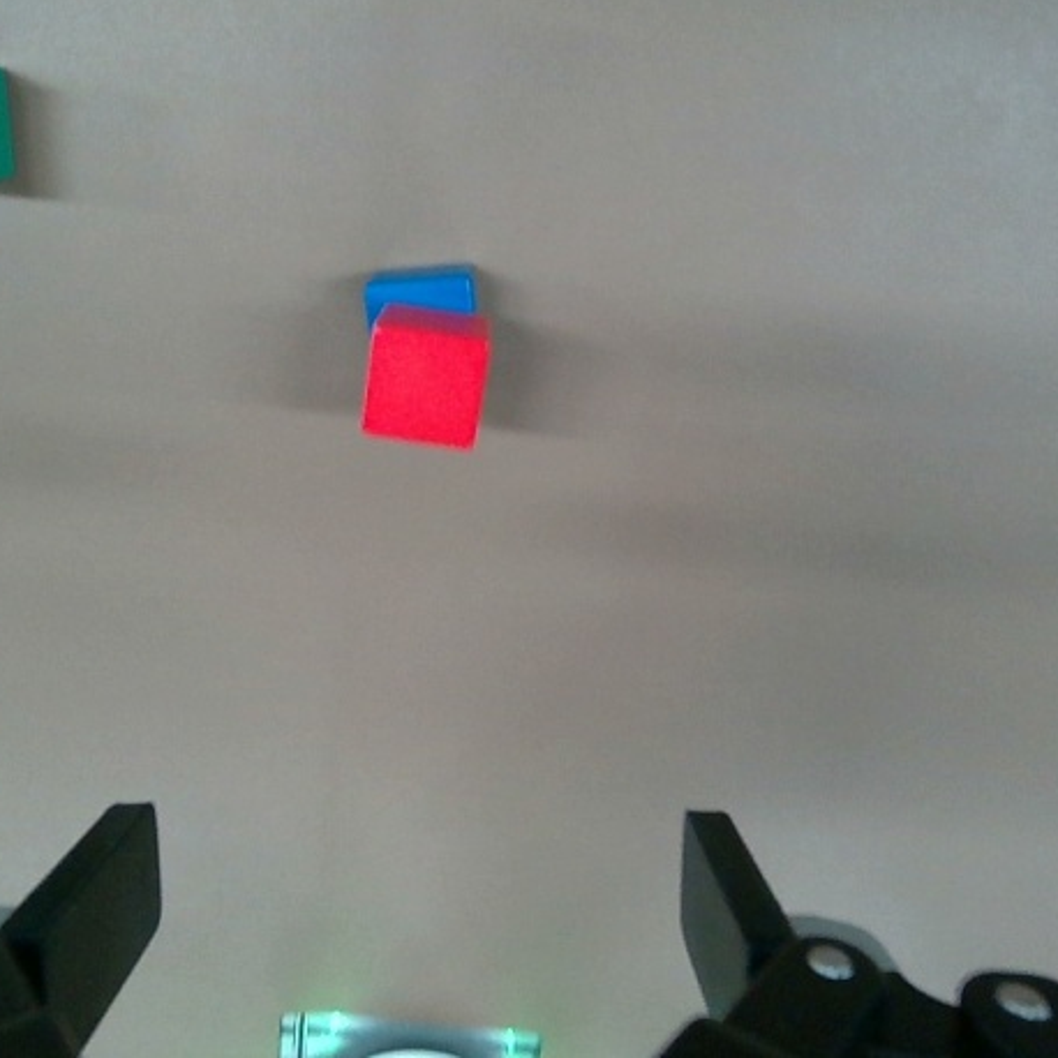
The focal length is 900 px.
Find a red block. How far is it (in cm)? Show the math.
Location: (428, 354)
Edges: (369, 367), (484, 384)
Apparent size = sqrt((484 - 369)^2 + (384 - 367)^2) = 116 px
True size ≈ 4.8 cm
Distance from the camera = focal length * true size / apparent size = 900 * 4.8 / 116 = 37.2 cm
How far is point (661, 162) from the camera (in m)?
0.43
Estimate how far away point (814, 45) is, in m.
0.41
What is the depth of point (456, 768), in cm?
56.9
